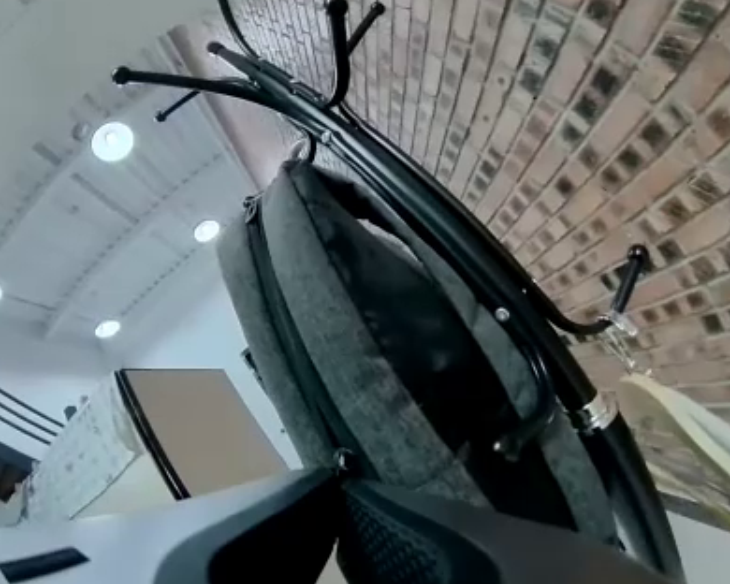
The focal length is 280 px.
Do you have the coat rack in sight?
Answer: yes
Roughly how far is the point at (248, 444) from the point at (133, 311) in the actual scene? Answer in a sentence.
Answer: The 3D distance between the point at (248, 444) and the point at (133, 311) comes to 555.1 centimeters.
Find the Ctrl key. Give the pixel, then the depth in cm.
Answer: I don't see the Ctrl key anywhere in the frame.
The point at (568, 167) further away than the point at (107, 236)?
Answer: no
